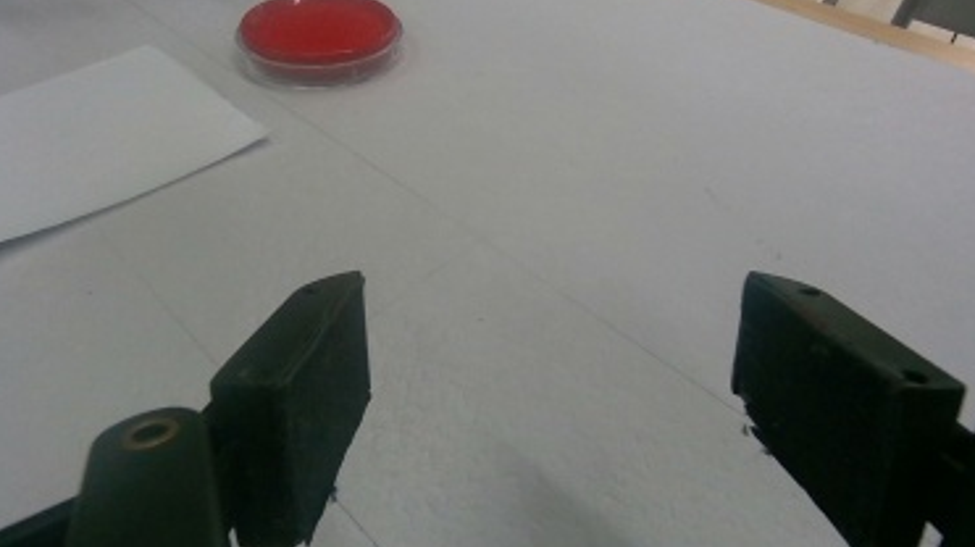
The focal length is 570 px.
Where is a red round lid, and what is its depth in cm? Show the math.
Location: (311, 27)
Opposite edges: (240, 28), (400, 28)
Span in pixels = 400 - 240 = 160 px
Actual span ≈ 7.6 cm
Depth = focal length * actual span / span in pixels = 570 * 7.6 / 160 = 27.1 cm
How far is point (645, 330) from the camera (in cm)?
17.9
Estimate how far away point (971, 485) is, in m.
0.06
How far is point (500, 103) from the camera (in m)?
0.27
